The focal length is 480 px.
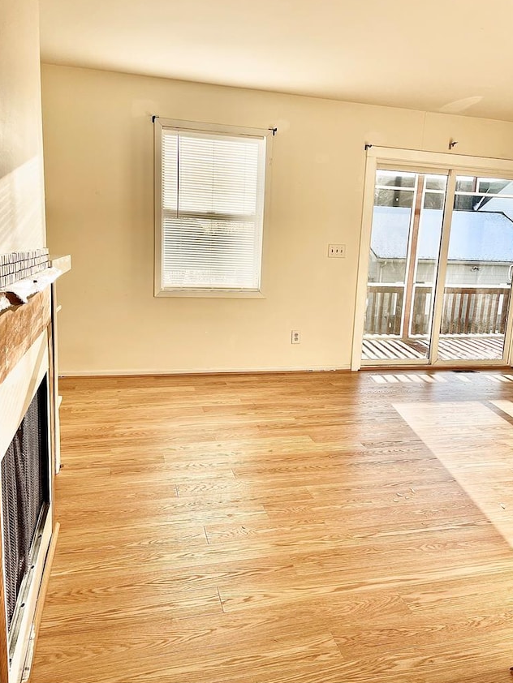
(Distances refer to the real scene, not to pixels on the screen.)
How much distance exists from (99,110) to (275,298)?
82.5 inches

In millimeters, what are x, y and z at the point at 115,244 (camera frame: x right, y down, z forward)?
(-1168, -805, 3998)

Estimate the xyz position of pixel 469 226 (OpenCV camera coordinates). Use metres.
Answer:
(2.17, -1.17, 4.89)

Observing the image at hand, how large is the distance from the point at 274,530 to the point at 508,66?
11.0 feet

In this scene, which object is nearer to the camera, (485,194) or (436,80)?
(436,80)

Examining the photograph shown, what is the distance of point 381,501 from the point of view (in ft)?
7.62

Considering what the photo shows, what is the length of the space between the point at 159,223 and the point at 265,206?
0.93 metres

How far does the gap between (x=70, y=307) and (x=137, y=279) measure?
0.59 m

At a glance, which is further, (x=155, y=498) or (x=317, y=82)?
(x=317, y=82)

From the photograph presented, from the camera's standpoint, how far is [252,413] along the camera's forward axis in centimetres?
345

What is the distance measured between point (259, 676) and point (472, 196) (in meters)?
4.75

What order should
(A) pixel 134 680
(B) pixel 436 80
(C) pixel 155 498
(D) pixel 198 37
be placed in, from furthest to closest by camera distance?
(B) pixel 436 80, (D) pixel 198 37, (C) pixel 155 498, (A) pixel 134 680

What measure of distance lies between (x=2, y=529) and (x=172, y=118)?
3.70 meters

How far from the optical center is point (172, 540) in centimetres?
196

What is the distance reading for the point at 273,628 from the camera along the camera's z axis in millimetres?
1533

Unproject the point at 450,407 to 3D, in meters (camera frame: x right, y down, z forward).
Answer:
(1.52, 0.52, 3.75)

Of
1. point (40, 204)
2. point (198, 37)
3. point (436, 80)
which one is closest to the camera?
point (40, 204)

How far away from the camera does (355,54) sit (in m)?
3.18

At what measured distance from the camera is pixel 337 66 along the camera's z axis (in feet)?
11.2

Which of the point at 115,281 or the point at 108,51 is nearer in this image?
the point at 108,51

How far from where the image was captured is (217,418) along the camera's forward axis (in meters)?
3.33

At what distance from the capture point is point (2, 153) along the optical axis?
1111 mm

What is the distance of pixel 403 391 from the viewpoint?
13.6 ft
